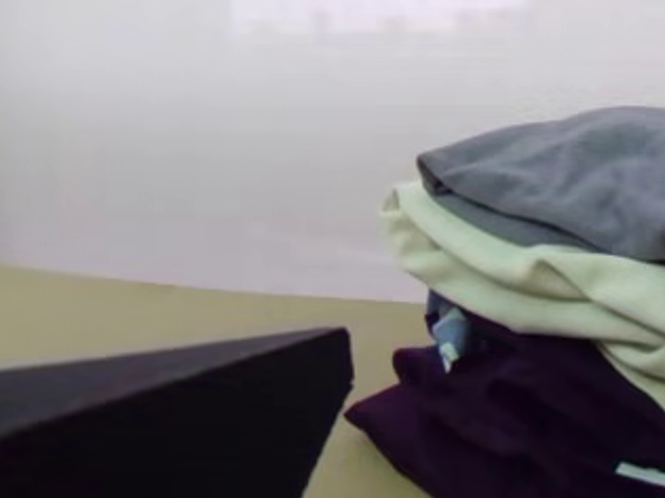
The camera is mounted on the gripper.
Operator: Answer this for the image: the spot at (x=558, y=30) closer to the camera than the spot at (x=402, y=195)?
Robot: no
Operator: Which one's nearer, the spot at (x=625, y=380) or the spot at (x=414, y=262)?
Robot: the spot at (x=625, y=380)
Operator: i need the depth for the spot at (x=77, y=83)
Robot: 782 millimetres
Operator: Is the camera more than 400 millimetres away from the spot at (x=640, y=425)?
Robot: no
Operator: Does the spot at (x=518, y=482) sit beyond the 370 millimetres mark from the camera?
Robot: no
